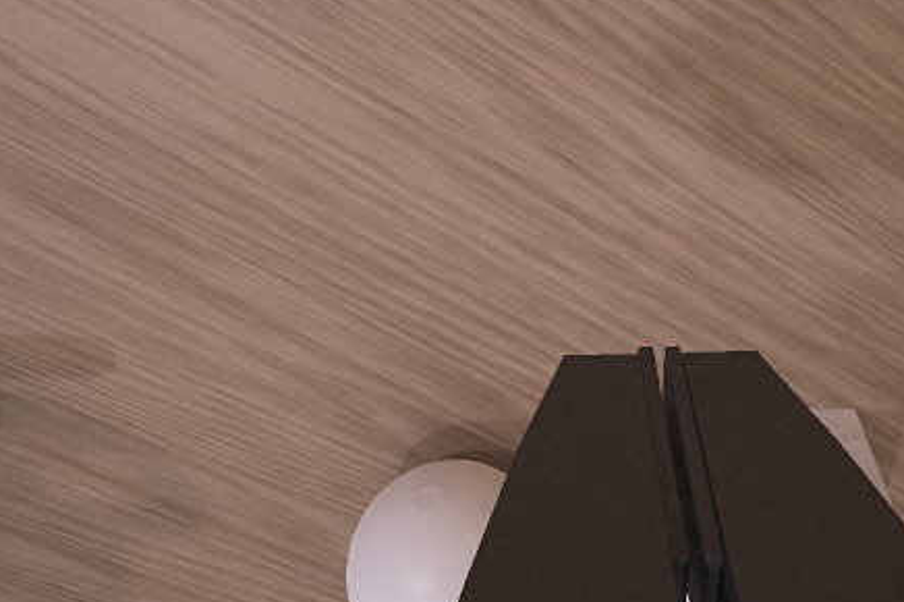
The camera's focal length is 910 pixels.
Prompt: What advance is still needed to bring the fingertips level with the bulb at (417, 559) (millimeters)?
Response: The remaining forward travel before the fingers are even with the bulb at (417, 559) is 44mm.

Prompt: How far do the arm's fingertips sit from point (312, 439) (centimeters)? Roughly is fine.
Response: Right now, point (312, 439) is 13cm from the gripper tips.

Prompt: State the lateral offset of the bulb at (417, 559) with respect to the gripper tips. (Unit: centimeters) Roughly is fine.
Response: Measured sideways from the fingers, the position of the bulb at (417, 559) is 4cm left.

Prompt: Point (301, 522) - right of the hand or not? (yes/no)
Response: no

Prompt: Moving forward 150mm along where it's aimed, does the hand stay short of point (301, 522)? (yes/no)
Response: no

